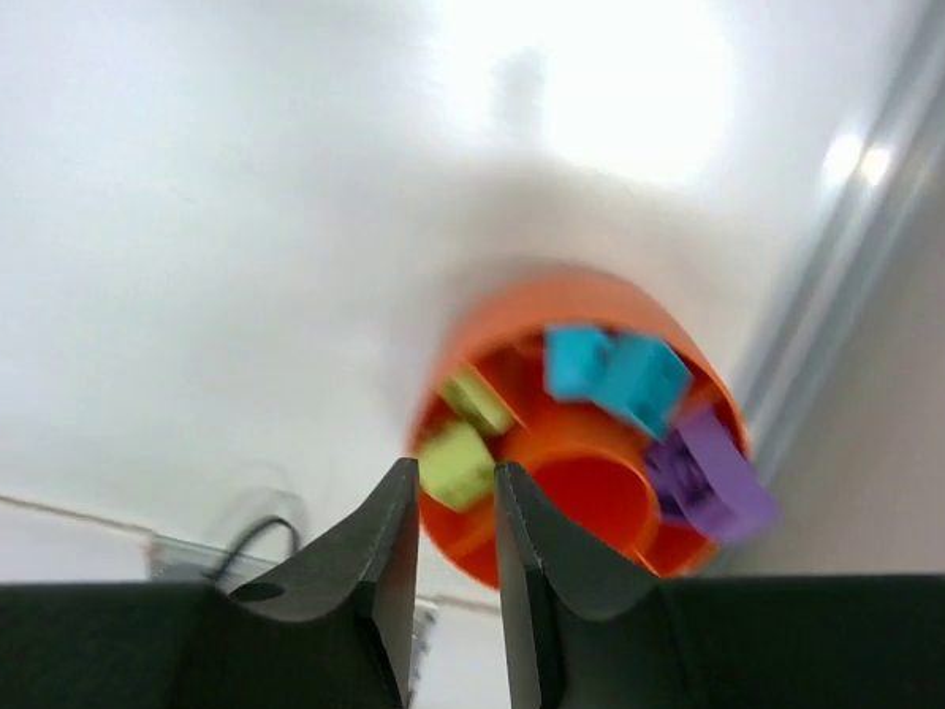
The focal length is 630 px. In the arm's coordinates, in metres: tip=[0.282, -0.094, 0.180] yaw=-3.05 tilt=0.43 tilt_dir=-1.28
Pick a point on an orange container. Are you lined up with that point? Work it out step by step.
Orange container: at (559, 439)
Spot straight below the gripper: (491, 264)
Offset right in the image: about 0.031 m
Offset up in the image: about -0.042 m
Image right, in the arm's axes = (cos(yaw), sin(yaw)) = (cos(-3.05), sin(-3.05)) = (-0.996, -0.091)
Image up, in the arm's axes = (-sin(yaw), cos(yaw)) = (0.091, -0.996)
Move = offset right * image right + offset up * image up = 0.031 * (-0.996, -0.091) + (-0.042) * (0.091, -0.996) = (-0.035, 0.039) m
Target = tip + move = (0.282, -0.094) + (-0.035, 0.039) = (0.247, -0.055) m
Length of the move = sqrt((-0.035)^2 + 0.039^2) = 0.052 m
Lined up (within 0.02 m)? 0.052 >= 0.02, so no
